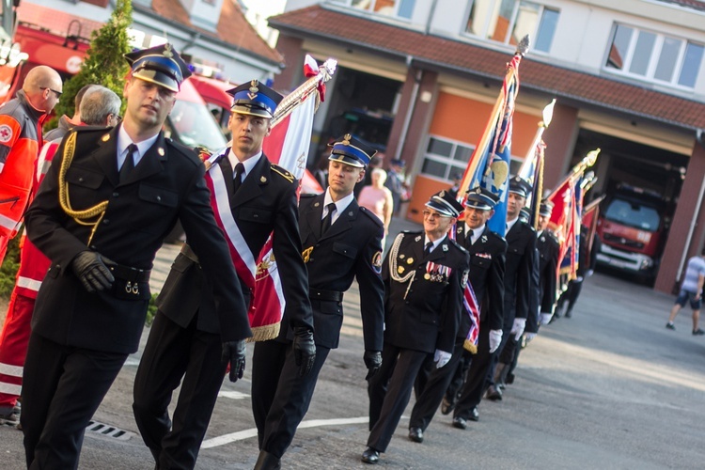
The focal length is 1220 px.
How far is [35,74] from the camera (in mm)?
7668

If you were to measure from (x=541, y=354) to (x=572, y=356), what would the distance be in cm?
67

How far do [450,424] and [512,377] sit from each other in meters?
3.60

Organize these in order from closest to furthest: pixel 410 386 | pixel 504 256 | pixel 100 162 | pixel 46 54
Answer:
pixel 100 162
pixel 410 386
pixel 504 256
pixel 46 54

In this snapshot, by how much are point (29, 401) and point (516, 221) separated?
8.09 meters

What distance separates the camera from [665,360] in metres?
21.0

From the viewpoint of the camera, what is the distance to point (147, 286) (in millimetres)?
5133

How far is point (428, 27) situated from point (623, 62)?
6362 millimetres

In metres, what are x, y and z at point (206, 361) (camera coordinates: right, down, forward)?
(-0.74, 0.64, 6.11)

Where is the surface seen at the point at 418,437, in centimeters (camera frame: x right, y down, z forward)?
(55, 169, 1015)

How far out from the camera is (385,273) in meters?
9.92

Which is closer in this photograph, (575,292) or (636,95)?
(575,292)

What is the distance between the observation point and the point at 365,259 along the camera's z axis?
784 centimetres

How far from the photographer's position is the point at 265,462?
718cm

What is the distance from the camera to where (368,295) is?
312 inches

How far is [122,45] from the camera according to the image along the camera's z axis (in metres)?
10.9

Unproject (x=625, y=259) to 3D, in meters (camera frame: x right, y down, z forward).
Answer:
(8.40, 0.77, 37.38)

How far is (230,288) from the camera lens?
5.34m

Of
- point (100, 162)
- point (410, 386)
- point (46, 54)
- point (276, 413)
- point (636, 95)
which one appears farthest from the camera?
point (636, 95)

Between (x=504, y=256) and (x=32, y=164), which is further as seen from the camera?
(x=504, y=256)

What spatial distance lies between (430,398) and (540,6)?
30.7m

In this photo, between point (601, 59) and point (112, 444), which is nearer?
point (112, 444)

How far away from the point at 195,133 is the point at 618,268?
818 inches
